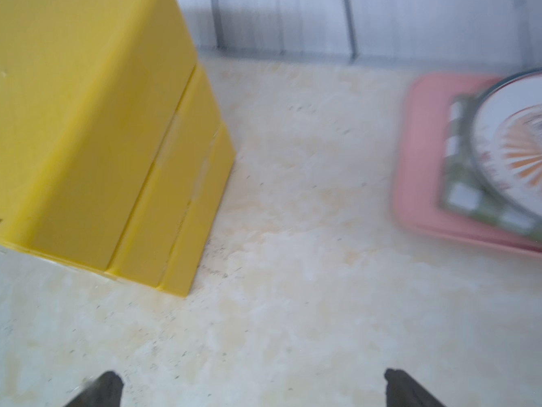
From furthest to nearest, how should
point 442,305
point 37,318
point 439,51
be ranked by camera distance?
point 439,51, point 37,318, point 442,305

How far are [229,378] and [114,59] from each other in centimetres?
29.7

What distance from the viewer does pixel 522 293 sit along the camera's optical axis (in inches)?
11.37

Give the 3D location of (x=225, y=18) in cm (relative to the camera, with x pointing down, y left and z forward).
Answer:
(-29.4, 8.0, 47.8)

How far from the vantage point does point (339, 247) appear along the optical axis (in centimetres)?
33.0

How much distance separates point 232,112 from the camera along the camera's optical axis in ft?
1.409

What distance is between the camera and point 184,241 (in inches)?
11.50

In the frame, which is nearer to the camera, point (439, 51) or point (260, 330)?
point (260, 330)

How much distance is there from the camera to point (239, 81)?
0.452 meters

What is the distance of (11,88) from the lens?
179mm

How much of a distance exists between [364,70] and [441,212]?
0.224 metres

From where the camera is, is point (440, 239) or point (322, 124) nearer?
point (440, 239)

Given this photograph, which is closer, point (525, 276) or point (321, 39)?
point (525, 276)

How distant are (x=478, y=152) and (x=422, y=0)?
0.203m

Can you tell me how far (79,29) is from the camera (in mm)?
190

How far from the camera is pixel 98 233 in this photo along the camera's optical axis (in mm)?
183

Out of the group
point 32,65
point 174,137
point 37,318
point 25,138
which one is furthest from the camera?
point 37,318

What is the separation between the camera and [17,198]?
143 mm

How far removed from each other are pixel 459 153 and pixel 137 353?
1.452ft

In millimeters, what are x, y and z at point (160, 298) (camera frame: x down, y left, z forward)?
(113, 141, 335)

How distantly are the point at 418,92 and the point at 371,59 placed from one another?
8.9cm

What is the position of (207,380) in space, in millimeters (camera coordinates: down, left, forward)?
(185, 72, 294)

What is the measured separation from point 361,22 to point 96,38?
37.5 centimetres
